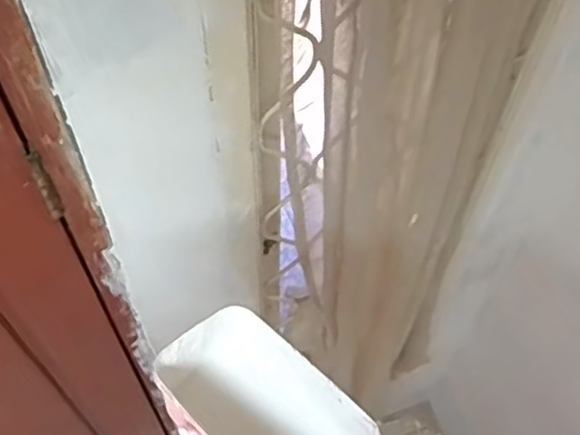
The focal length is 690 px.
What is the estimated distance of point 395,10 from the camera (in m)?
0.699

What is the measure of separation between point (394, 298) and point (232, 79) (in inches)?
24.22

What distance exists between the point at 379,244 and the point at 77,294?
17.69 inches

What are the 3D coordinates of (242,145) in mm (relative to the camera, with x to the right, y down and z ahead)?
(-57, -85, 824)

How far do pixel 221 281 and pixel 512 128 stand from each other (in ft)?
1.629

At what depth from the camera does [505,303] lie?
1.423 meters

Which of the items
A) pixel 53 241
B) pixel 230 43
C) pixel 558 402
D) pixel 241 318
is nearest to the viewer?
pixel 241 318

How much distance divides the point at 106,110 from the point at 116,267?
29.8 cm

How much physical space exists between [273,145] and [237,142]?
93mm

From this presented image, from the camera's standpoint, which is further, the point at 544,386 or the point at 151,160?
the point at 544,386

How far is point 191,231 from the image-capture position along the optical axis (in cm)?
95.5

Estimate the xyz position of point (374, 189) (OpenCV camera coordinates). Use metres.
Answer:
(0.114, -0.038, 0.969)

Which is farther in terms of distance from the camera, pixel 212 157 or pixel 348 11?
pixel 212 157

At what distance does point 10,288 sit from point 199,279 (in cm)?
30.0

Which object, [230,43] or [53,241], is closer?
[230,43]

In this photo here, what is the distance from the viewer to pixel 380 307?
4.003 ft

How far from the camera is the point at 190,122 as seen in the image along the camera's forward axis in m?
0.753

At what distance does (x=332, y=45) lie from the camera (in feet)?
2.370

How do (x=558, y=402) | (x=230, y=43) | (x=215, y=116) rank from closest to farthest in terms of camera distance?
(x=230, y=43) → (x=215, y=116) → (x=558, y=402)

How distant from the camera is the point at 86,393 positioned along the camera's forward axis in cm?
124.9

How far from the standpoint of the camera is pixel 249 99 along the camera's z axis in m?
0.760

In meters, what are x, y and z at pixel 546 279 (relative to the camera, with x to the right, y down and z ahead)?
(0.466, 0.116, 1.313)

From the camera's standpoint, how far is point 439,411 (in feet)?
7.306
